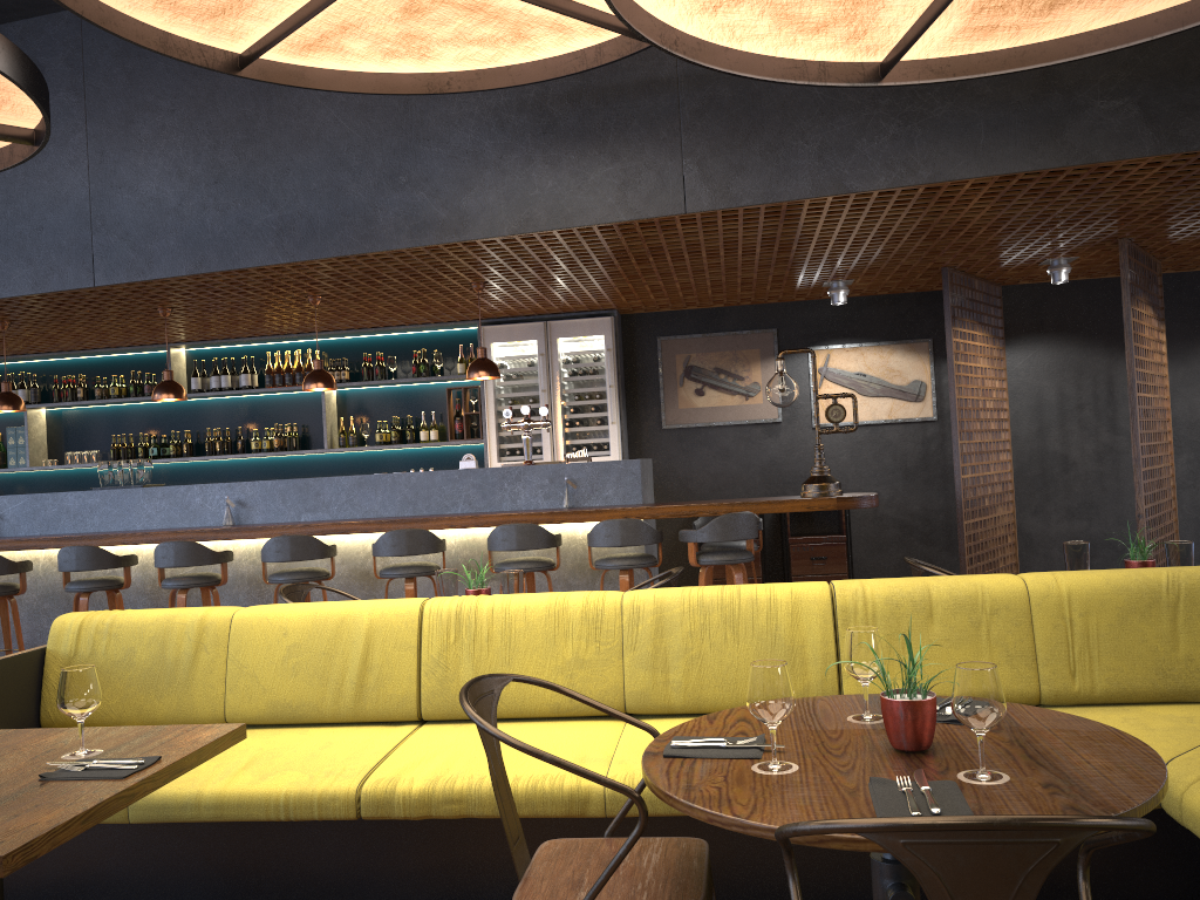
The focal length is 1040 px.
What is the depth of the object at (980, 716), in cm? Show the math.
Edges: (978, 661), (980, 783)
Physical span ≈ 22.5 cm
Span in pixels = √((980 - 978)² + (783 - 661)²) = 122 px
Depth = focal length × physical span / span in pixels = 1040 × 22.5 / 122 = 191.8 cm
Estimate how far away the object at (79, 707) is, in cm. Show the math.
Edges: (78, 665), (81, 759)
Physical span ≈ 22.4 cm
Span in pixels = √((81 - 78)² + (759 - 665)²) = 94 px
Depth = focal length × physical span / span in pixels = 1040 × 22.4 / 94 = 247.8 cm
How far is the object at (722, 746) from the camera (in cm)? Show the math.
Edges: (663, 750), (769, 746)
Physical span ≈ 22.4 cm
Span in pixels = √((769 - 663)² + (750 - 746)²) = 106 px
Depth = focal length × physical span / span in pixels = 1040 × 22.4 / 106 = 219.8 cm
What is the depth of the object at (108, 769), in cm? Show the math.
Edges: (39, 776), (161, 757)
Physical span ≈ 27.4 cm
Span in pixels = √((161 - 39)² + (776 - 757)²) = 123 px
Depth = focal length × physical span / span in pixels = 1040 × 27.4 / 123 = 231.7 cm
